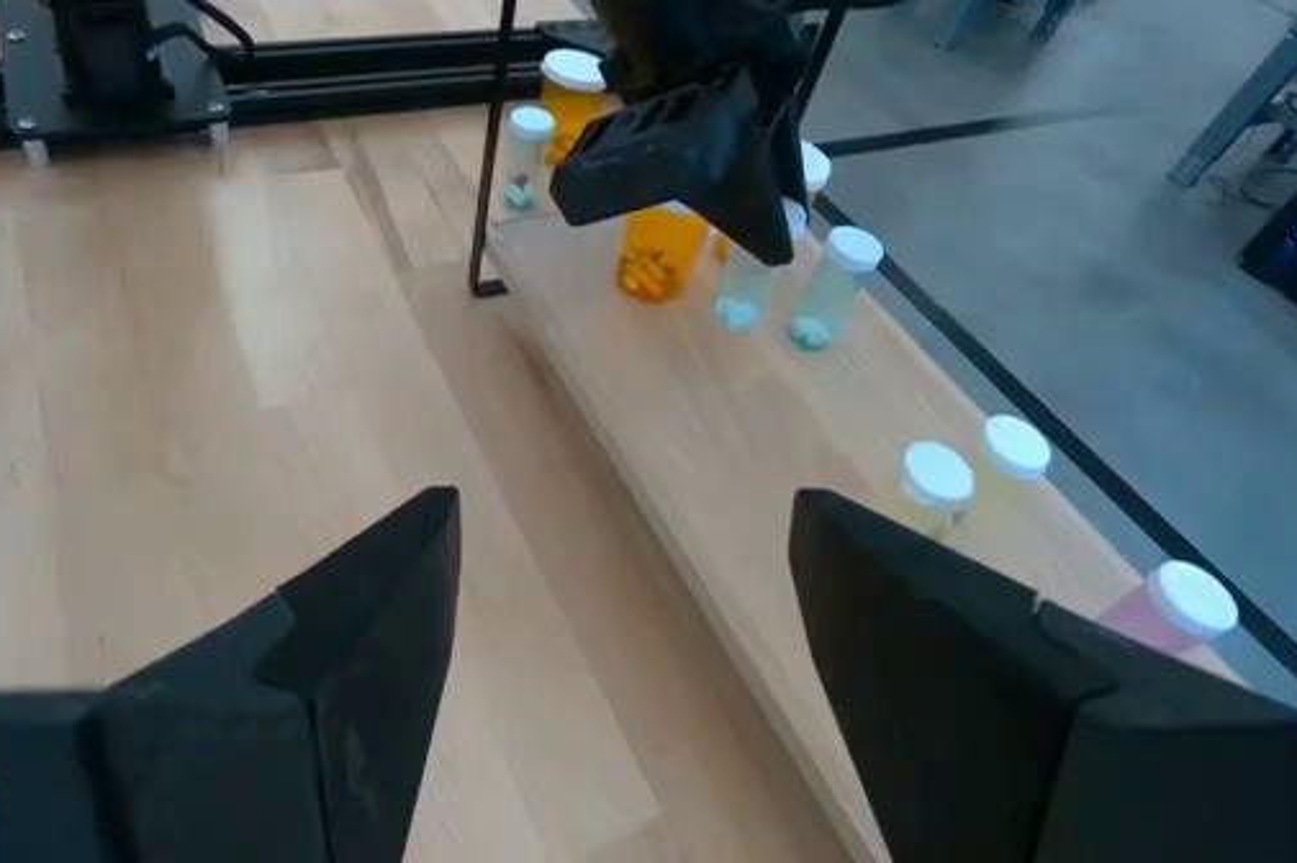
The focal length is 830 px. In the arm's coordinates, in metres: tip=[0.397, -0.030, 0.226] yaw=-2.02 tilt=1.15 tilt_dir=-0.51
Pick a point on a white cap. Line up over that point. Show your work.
White cap: at (1192, 597)
Where the gripper would land: below the picture
Error right in the picture ~ 0.234 m
Error up in the picture ~ 0.086 m
Picture right, in the arm's axes = (cos(yaw), sin(yaw)) = (cos(-2.02), sin(-2.02)) = (-0.434, -0.901)
Picture up, in the arm's axes = (-sin(yaw), cos(yaw)) = (0.901, -0.434)
Move = error right * picture right + error up * picture up = 0.234 * (-0.434, -0.901) + 0.086 * (0.901, -0.434) = (-0.024, -0.248) m
Target = tip + move = (0.397, -0.030) + (-0.024, -0.248) = (0.373, -0.278) m
Distance to move = sqrt((-0.024)**2 + (-0.248)**2) = 0.249 m
Lined up to begin with (within 0.02 m)? 0.249 >= 0.02, so no
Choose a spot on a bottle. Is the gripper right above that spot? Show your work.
Bottle: at (848, 260)
Where the gripper would land: below the picture
Error right in the picture ~ 0.149 m
Error up in the picture ~ 0.254 m
Picture right, in the arm's axes = (cos(yaw), sin(yaw)) = (cos(-2.02), sin(-2.02)) = (-0.434, -0.901)
Picture up, in the arm's axes = (-sin(yaw), cos(yaw)) = (0.901, -0.434)
Move = error right * picture right + error up * picture up = 0.149 * (-0.434, -0.901) + 0.254 * (0.901, -0.434) = (0.164, -0.244) m
Target = tip + move = (0.397, -0.030) + (0.164, -0.244) = (0.561, -0.274) m
Distance to move = sqrt(0.164**2 + (-0.244)**2) = 0.294 m
Lined up (within 0.02 m)? 0.294 >= 0.02, so no
